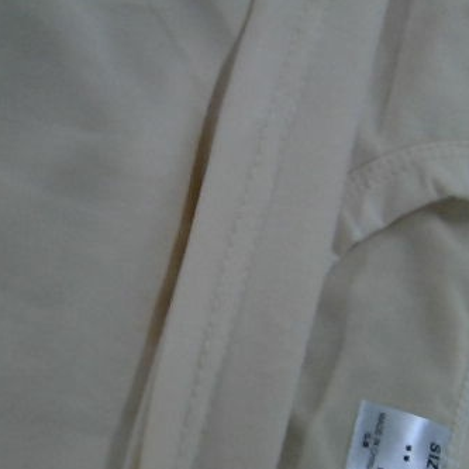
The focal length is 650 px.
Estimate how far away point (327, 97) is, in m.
0.175
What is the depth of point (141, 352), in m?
0.160
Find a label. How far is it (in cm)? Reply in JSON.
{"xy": [399, 448], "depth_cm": 17.0}
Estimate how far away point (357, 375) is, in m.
0.172
